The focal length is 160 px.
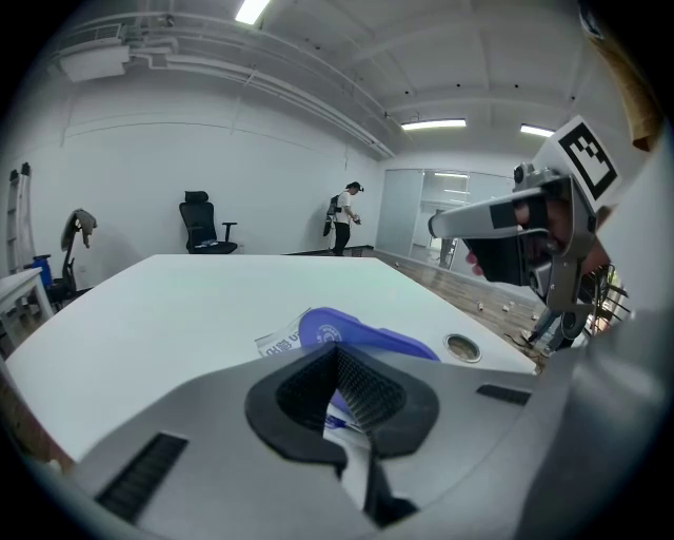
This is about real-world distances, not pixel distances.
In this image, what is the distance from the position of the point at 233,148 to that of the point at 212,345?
2.643 metres

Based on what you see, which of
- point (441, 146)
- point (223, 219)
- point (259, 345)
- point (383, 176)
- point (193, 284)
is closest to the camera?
point (259, 345)

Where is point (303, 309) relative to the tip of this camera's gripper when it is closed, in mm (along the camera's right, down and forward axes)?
(-63, 21, 160)

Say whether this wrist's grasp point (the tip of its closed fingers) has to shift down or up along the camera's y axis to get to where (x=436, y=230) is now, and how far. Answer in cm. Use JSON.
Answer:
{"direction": "up", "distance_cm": 9.1}

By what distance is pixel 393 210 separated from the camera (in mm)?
3971

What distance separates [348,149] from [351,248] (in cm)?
238.0

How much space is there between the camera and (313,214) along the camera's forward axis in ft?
9.884

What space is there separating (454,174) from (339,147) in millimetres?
2611

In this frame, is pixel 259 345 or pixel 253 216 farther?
pixel 253 216

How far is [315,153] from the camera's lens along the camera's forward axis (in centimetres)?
257.0

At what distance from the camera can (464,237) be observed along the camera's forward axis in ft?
0.406

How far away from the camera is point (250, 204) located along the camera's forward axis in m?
2.151

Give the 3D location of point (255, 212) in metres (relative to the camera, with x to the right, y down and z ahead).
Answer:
(-1.241, -0.853, 2.249)

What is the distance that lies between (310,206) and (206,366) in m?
3.071

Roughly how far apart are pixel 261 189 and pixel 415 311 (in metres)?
2.639

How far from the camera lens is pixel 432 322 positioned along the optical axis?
0.841 ft

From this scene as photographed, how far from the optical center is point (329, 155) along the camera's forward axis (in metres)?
2.782

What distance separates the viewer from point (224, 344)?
166 millimetres

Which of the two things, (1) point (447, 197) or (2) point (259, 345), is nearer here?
(2) point (259, 345)

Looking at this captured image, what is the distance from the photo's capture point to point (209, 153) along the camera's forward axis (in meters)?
1.483

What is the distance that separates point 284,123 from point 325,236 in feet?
7.510

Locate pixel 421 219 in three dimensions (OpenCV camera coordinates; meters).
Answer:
(2.124, -1.156, 3.506)

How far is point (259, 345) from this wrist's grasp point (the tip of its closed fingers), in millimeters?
110

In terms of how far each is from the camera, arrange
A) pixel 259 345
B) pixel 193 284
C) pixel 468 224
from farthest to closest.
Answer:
pixel 193 284, pixel 259 345, pixel 468 224

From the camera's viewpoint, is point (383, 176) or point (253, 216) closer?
point (253, 216)

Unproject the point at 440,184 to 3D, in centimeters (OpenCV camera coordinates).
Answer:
(246.8, -194.0, 304.3)

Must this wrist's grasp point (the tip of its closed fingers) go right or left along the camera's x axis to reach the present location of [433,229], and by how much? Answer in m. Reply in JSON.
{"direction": "right", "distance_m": 0.094}
